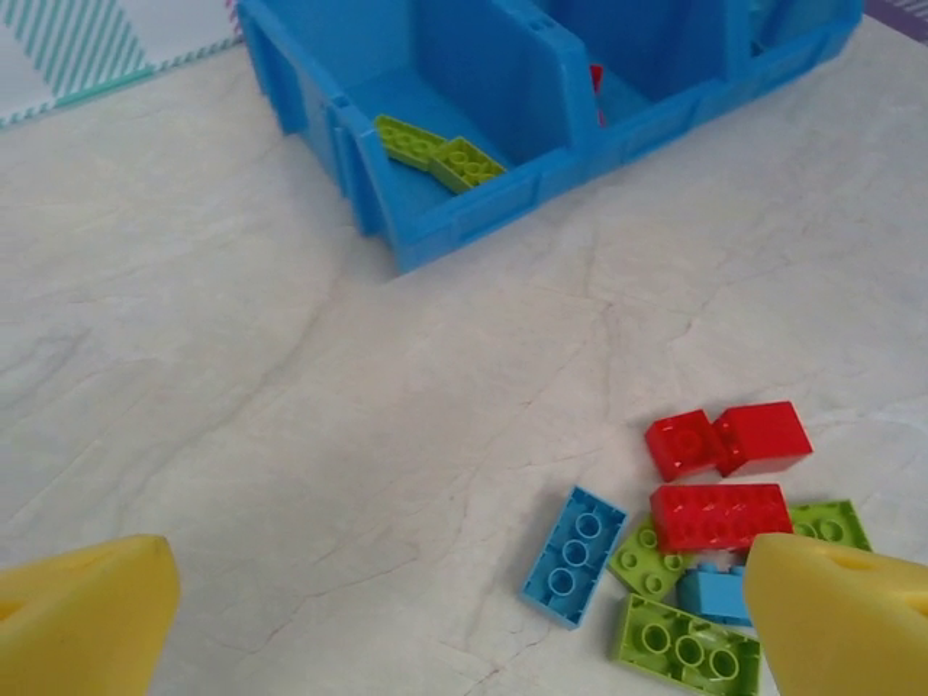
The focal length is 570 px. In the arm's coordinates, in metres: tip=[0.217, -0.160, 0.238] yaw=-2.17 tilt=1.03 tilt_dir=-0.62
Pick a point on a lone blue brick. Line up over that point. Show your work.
Lone blue brick: at (574, 556)
Spot straight below the gripper: (447, 667)
Gap right in the image ≈ 0.065 m
Gap up in the image ≈ 0.049 m
Image right, in the arm's axes = (cos(yaw), sin(yaw)) = (cos(-2.17), sin(-2.17)) = (-0.564, -0.826)
Image up, in the arm's axes = (-sin(yaw), cos(yaw)) = (0.826, -0.564)
Move = gap right × image right + gap up × image up = 0.065 × (-0.564, -0.826) + 0.049 × (0.826, -0.564) = (0.004, -0.081) m
Goal = tip + move = (0.217, -0.160) + (0.004, -0.081) = (0.221, -0.241) m
Distance to move = √(0.004² + (-0.081)²) = 0.081 m
Lined up before the move (within 0.02 m)? 0.081 ≥ 0.02, so no
